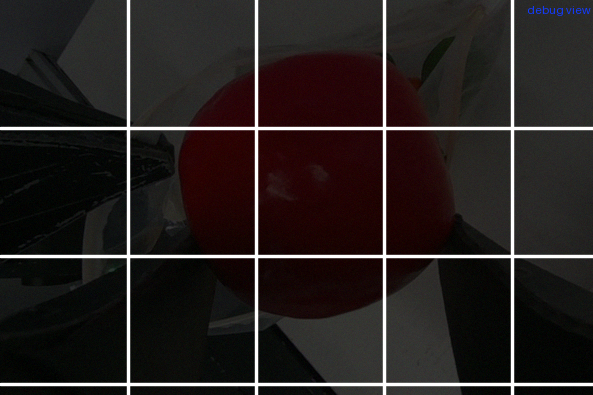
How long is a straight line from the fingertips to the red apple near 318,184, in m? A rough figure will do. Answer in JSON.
{"value_m": 0.05}
